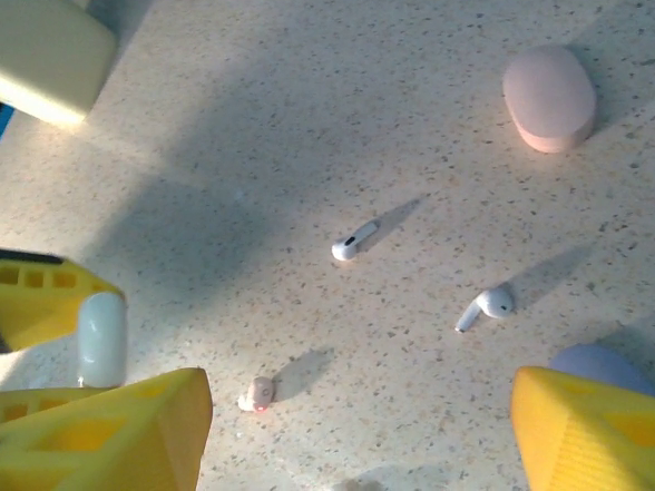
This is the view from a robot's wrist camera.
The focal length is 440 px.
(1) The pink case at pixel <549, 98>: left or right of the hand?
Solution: Right.
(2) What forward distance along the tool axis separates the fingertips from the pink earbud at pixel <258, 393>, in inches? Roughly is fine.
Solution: 5 in.
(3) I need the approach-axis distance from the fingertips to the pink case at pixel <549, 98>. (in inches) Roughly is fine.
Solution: 7 in.
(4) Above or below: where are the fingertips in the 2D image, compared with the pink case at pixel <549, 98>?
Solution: Below.
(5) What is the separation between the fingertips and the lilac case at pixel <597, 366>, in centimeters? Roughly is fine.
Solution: 14 cm.
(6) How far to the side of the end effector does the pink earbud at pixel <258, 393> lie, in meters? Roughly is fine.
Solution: Left by 0.06 m.
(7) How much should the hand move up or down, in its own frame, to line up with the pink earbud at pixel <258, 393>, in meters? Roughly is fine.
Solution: Down by 0.14 m.
